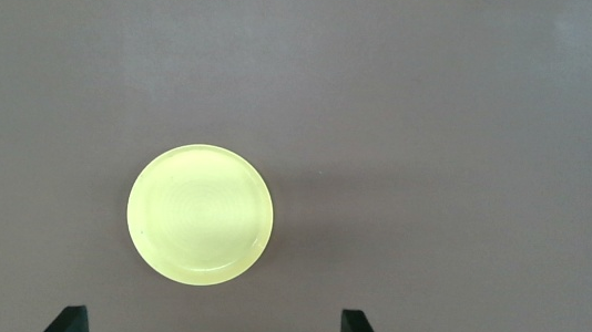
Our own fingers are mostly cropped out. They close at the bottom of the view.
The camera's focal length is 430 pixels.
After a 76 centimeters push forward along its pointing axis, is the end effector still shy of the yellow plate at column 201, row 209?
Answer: No.
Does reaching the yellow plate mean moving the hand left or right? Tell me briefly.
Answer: Left!
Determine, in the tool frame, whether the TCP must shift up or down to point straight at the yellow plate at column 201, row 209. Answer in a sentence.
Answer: Shift down.
